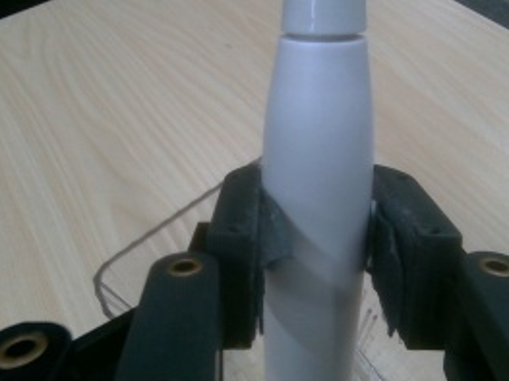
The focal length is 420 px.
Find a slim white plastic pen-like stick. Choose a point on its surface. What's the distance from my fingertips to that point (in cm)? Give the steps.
Where the fingertips would meet: at (309, 194), depth ≈ 11.2 cm
Slim white plastic pen-like stick: at (318, 149), depth ≈ 8.3 cm
Forward = object depth − fingertip depth = 8.3 − 11.2 = -2.9 cm
Right of the fingertips ≈ 0.0 cm
Down from the fingertips ≈ -1.1 cm
Straight-line distance = √(forward² + right² + down²) = √((-2.9)² + 0.0² + (-1.1)²) = 3.1 cm
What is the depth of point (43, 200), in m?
0.288
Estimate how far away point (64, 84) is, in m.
0.363
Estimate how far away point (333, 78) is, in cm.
8.0
